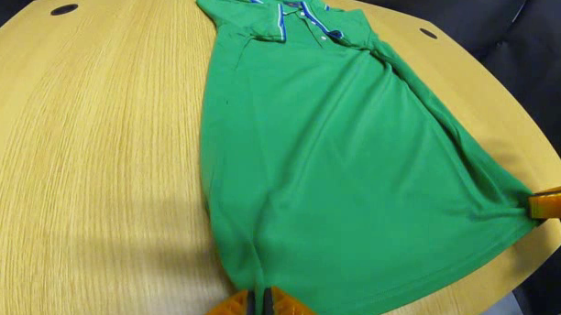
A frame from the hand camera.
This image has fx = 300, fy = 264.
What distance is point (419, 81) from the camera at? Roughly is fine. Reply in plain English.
Depth: 35 cm.
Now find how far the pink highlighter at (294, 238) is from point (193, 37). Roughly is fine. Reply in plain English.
I can't tell, because I don't see any pink highlighter.
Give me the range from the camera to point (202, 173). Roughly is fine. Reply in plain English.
Point (202, 173) sits about 20 cm away.
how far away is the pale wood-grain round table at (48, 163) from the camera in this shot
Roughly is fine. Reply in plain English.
It's about 18 cm away.
